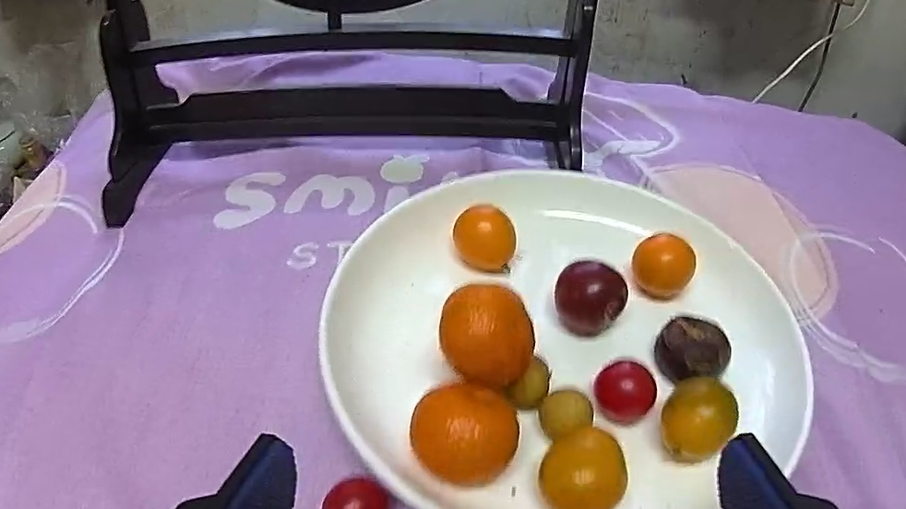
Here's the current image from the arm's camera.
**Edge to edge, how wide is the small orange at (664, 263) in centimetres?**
about 3.9 cm

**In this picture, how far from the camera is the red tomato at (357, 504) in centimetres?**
about 21.2 cm

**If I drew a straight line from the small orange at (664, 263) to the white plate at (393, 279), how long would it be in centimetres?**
about 15.5 cm

